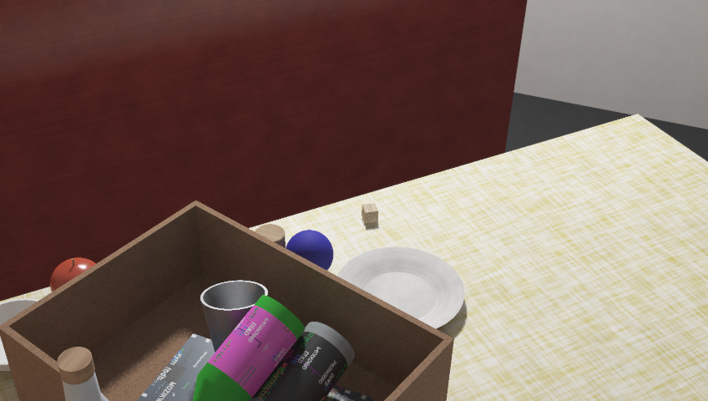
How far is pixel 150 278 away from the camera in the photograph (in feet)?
3.787

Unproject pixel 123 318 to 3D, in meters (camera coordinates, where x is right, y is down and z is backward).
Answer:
(-0.292, 0.149, -1.141)

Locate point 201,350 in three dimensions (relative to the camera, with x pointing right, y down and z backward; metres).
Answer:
(-0.184, 0.181, -1.089)

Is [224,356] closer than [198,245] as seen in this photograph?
Yes

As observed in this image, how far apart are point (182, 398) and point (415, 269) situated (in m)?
0.380

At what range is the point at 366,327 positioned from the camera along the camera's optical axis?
1.065 m

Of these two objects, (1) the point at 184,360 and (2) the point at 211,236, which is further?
(2) the point at 211,236

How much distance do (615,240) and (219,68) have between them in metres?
0.730

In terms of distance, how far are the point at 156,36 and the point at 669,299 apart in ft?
2.941

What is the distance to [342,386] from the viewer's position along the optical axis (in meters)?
1.083

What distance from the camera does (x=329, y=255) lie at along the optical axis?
3.979 feet

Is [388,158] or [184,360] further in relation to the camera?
[388,158]

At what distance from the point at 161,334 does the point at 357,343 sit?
0.836 feet

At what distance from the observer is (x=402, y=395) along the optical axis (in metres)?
0.929

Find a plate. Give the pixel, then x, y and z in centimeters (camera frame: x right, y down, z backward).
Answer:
(408, 282), at (7.5, 11.2, -123.3)

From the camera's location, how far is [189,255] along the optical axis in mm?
1200

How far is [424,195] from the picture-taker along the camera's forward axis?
1.404 meters

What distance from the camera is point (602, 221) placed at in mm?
1359
